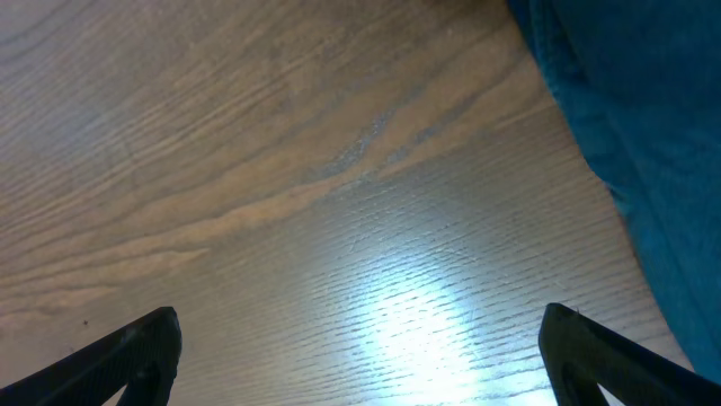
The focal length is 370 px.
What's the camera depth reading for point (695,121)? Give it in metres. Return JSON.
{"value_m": 0.172}
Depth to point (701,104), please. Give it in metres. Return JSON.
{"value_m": 0.169}
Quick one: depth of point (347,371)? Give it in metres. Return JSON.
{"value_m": 0.265}
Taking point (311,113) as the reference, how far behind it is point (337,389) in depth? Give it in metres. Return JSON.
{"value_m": 0.038}
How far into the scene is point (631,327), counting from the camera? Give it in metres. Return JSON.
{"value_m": 0.209}
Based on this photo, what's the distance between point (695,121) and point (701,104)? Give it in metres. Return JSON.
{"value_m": 0.008}
